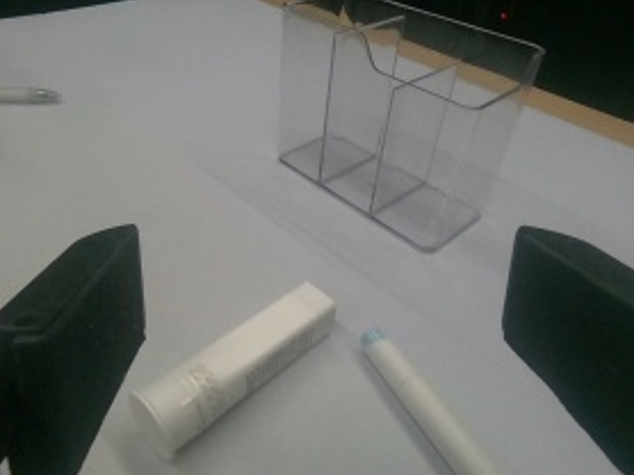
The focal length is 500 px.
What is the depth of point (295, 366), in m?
0.209
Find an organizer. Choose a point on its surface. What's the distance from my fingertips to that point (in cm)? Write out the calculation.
Where the fingertips would meet: at (308, 250), depth ≈ 11.2 cm
Organizer: at (407, 113), depth ≈ 24.1 cm
Forward = object depth - fingertip depth = 24.1 - 11.2 = 12.9 cm
Right of the fingertips ≈ 5.8 cm
Down from the fingertips ≈ -5.9 cm
Total distance = √(forward² + right² + down²) = √(12.9² + 5.8² + (-5.9)²) = 15.3 cm
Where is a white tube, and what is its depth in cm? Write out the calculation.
Position in the image: (236, 364)
Edges: (146, 431), (322, 293)
Size in the image = √((322 - 146)² + (431 - 293)²) = 224 px
Actual size ≈ 8.8 cm
Depth = focal length × actual size / size in the image = 500 × 8.8 / 224 = 19.6 cm
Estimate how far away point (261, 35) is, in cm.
54.6
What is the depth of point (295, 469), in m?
0.175
